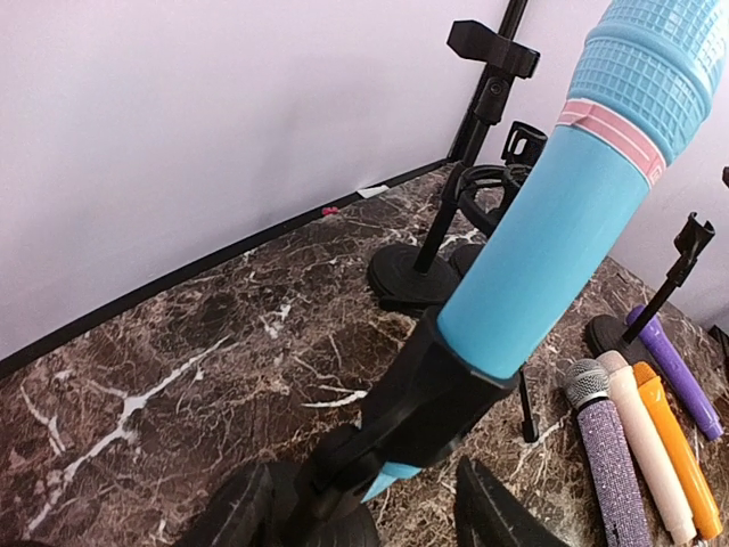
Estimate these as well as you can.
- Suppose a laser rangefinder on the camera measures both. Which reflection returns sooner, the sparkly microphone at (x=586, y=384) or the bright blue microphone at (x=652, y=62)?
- The bright blue microphone
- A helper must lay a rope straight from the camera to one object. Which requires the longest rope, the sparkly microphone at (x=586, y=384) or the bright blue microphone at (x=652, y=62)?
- The sparkly microphone
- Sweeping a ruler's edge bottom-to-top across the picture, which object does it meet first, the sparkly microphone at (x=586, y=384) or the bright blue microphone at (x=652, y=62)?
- The sparkly microphone
